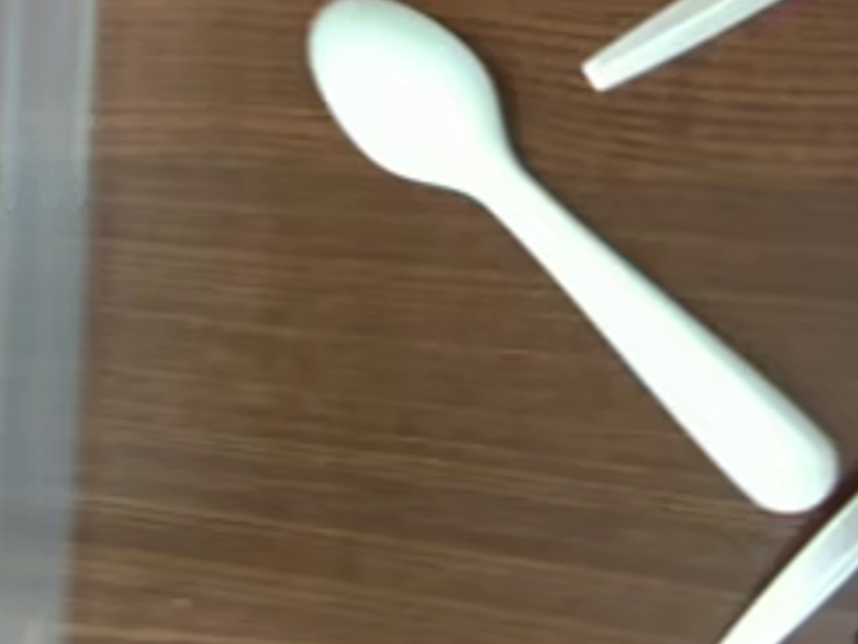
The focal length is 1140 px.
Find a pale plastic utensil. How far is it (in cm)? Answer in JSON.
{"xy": [400, 71], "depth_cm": 26.8}
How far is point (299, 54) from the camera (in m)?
0.274
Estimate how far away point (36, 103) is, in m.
0.280
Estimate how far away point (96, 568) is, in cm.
28.2
